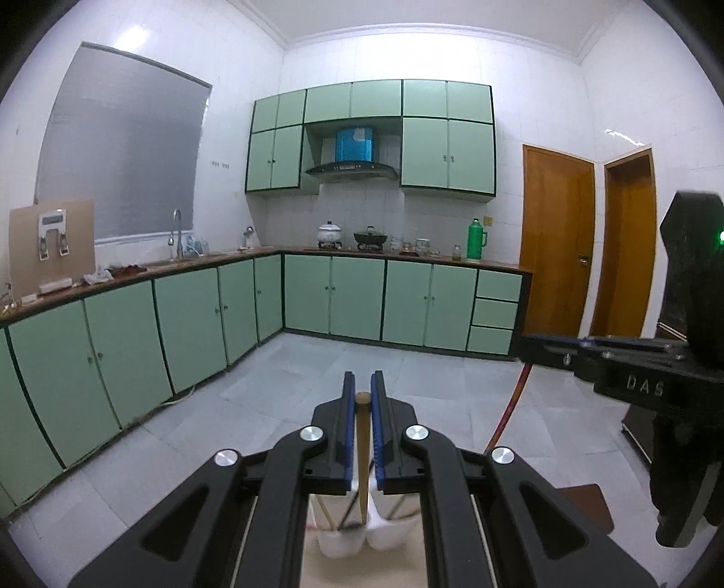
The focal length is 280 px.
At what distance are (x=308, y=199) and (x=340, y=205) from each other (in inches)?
14.75

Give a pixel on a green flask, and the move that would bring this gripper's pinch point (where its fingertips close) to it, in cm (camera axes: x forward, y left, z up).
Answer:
(475,240), offset (186.8, -88.8, 55.7)

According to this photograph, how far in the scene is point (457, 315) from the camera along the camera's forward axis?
2.13m

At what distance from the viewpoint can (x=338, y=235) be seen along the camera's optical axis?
2480 mm

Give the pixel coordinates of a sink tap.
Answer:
(177,231)

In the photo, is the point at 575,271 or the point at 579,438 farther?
the point at 575,271

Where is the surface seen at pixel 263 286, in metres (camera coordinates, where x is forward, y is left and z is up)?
(2.174, 0.812, 0.165)

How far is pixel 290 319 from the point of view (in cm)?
255.9

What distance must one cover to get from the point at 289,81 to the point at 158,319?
2.95m

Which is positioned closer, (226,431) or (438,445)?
(438,445)

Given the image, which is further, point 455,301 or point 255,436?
point 455,301

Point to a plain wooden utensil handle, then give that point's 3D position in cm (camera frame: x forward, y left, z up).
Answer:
(362, 434), at (11.5, 0.0, -5.7)

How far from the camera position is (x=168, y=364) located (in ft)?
4.14

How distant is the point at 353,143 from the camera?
221.9 cm

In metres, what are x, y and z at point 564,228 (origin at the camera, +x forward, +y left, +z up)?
(2.132, -2.005, 0.783)

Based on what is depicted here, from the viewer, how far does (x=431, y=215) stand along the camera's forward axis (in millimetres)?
2484

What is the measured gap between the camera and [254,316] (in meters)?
2.09

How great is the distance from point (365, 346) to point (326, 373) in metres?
0.57

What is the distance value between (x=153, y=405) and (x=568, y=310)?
355.5 cm

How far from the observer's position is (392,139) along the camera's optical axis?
2380 millimetres
